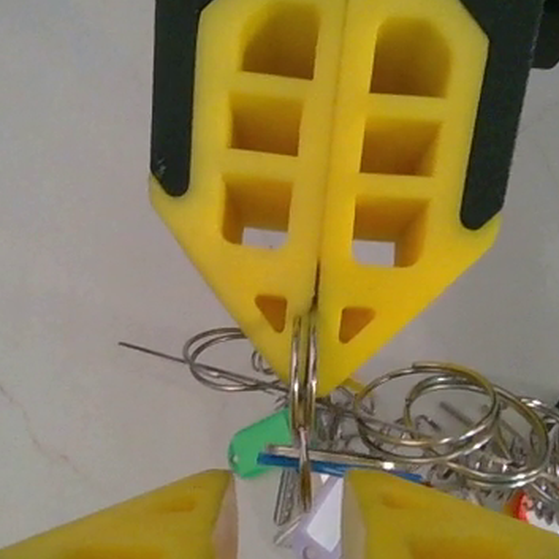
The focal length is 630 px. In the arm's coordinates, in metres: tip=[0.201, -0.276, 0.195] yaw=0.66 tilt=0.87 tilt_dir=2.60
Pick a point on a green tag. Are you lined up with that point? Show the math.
Green tag: at (273, 429)
Spot straight below the gripper: (465, 496)
Offset right in the picture ≈ -0.079 m
Offset up in the picture ≈ 0.029 m
Picture right, in the arm's axes = (cos(yaw), sin(yaw)) = (cos(0.66), sin(0.66)) = (0.790, 0.613)
Picture up, in the arm's axes = (-sin(yaw), cos(yaw)) = (-0.613, 0.790)
Move = offset right * picture right + offset up * picture up = -0.079 * (0.790, 0.613) + 0.029 * (-0.613, 0.790) = (-0.080, -0.026) m
New position = tip + move = (0.201, -0.276) + (-0.080, -0.026) = (0.121, -0.302) m
Length of the move = sqrt((-0.080)^2 + (-0.026)^2) = 0.084 m
Lined up (within 0.02 m)? 0.084 >= 0.02, so no
